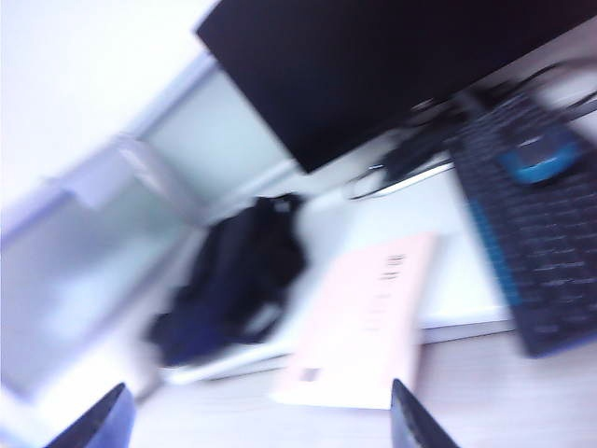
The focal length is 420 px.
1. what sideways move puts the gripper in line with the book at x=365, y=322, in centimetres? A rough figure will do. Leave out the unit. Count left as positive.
-7
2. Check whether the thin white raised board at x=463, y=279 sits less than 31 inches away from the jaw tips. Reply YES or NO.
YES
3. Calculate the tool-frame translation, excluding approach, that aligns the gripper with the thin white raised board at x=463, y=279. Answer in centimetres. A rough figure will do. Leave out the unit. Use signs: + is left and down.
[-16, 19]
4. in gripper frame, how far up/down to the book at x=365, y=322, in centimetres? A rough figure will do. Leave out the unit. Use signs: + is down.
24
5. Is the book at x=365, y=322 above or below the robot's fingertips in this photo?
above
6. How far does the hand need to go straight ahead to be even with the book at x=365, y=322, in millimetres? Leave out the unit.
259
